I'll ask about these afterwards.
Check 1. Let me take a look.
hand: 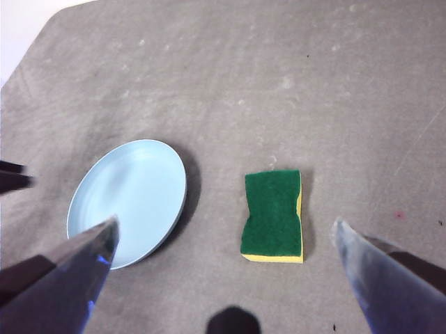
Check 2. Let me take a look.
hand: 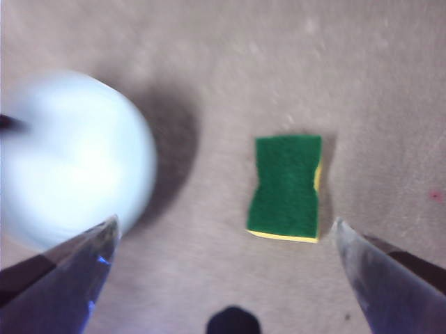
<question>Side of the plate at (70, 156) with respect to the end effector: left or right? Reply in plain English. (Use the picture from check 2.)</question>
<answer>Left!</answer>
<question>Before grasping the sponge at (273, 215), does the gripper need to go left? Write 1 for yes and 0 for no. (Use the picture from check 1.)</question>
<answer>0</answer>
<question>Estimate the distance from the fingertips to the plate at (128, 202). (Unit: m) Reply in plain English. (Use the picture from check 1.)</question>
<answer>My estimate: 0.365 m.</answer>
